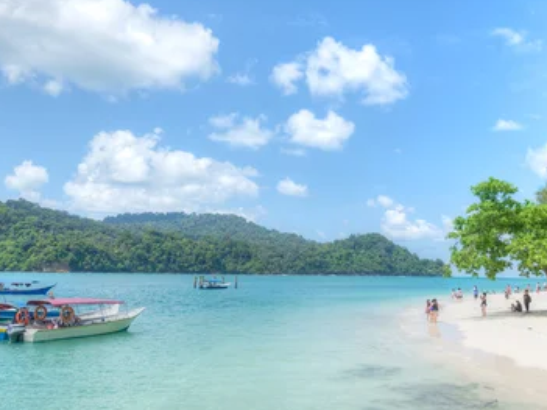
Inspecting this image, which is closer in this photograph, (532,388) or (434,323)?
(532,388)

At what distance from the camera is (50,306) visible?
36694 millimetres

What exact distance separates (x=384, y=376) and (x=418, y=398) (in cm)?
362

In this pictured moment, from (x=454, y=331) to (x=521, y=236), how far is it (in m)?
7.26

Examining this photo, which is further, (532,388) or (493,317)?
(493,317)

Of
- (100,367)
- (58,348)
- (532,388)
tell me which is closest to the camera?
(532,388)

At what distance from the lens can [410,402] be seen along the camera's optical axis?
48.7 ft

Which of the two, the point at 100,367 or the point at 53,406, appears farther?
the point at 100,367

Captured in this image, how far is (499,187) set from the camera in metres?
33.8

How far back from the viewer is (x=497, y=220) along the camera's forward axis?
33.7 metres

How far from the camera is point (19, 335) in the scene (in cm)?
3253

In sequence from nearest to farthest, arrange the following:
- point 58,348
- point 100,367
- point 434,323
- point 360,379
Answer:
point 360,379
point 100,367
point 58,348
point 434,323

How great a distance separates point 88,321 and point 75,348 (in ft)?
16.9

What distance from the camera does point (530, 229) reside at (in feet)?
110

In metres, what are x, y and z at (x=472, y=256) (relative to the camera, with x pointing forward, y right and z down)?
(33.73, 12.51, 3.23)

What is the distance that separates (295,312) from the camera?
52950mm

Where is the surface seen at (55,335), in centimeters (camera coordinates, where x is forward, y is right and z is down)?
(3293, -1208, 732)

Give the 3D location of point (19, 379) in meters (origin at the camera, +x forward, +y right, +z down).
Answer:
(22.36, -9.47, 6.58)

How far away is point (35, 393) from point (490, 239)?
2589cm

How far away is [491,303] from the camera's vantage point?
5707 cm

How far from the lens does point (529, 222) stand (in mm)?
32745

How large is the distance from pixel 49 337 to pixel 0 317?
4738 mm

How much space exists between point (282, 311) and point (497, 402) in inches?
1650
